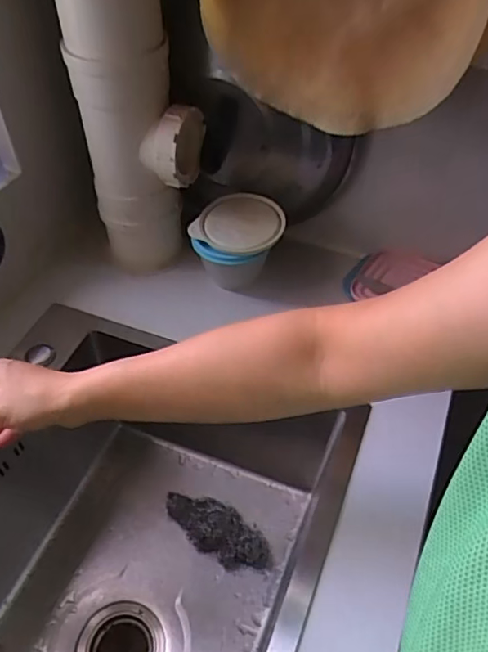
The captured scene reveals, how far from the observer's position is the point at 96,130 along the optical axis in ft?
2.176

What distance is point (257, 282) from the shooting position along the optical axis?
2.619ft

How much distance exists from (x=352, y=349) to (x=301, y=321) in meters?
0.046

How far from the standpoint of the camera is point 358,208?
81.5cm

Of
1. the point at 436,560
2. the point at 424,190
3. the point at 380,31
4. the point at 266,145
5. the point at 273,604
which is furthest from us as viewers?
the point at 424,190

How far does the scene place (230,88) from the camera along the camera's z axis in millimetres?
671

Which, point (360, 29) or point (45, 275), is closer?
point (360, 29)

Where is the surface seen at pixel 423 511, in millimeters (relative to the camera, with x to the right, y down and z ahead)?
(189, 196, 544)

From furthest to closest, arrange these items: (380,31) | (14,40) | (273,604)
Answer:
(273,604) → (14,40) → (380,31)

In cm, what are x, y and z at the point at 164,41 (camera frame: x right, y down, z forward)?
(-8.7, -31.0, 61.6)

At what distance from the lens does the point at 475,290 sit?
27.5 cm

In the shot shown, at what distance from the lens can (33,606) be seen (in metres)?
0.672

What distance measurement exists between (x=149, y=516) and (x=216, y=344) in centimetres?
45.9

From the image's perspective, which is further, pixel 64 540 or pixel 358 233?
pixel 358 233

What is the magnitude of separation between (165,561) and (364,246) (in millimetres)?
573

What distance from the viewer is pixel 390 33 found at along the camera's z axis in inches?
19.85

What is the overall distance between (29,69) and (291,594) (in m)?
0.625

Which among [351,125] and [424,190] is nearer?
[351,125]

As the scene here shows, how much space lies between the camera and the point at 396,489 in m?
0.555

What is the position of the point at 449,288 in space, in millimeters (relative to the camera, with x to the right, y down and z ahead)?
(112, -19, 293)

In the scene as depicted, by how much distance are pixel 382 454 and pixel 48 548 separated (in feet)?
1.587

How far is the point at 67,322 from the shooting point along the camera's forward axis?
2.388 feet

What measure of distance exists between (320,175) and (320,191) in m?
0.027
